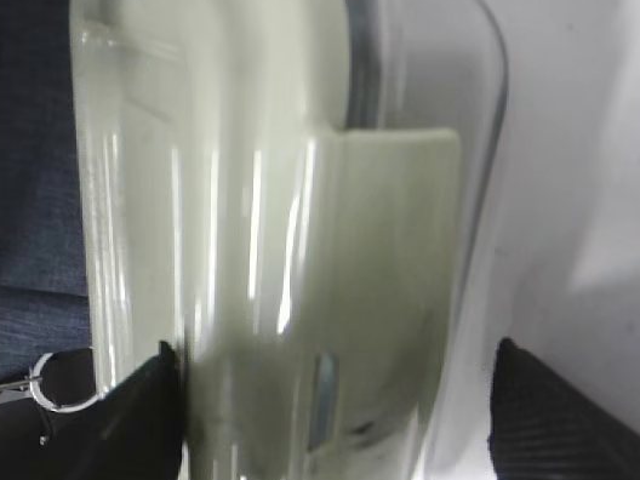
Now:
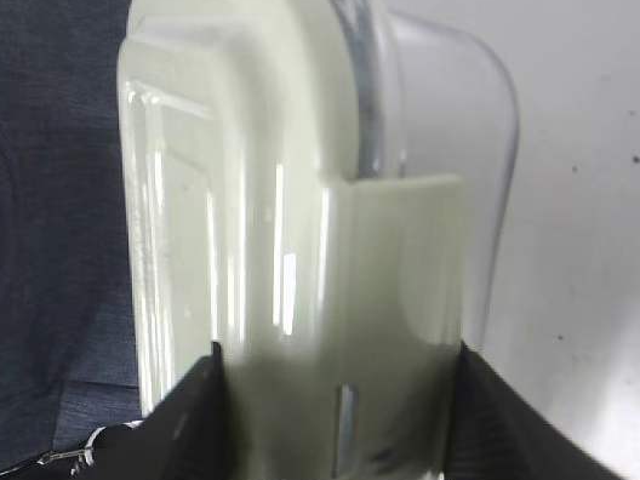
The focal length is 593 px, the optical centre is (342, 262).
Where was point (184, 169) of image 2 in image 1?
moved
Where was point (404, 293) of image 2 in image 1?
moved
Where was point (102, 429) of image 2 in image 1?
[52, 355]
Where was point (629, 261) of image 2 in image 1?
out of view
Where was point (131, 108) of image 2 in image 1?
moved
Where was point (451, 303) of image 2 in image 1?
moved
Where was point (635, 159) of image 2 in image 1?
out of view
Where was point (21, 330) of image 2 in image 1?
out of view
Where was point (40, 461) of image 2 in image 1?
out of view
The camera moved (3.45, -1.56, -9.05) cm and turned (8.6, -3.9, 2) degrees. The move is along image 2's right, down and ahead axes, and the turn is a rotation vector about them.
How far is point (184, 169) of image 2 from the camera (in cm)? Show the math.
Same point in image 1: it moved, so can't triangulate
Depth: about 11.9 cm
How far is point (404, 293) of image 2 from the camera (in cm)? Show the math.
Same point in image 1: it moved, so can't triangulate
Depth: about 9.0 cm
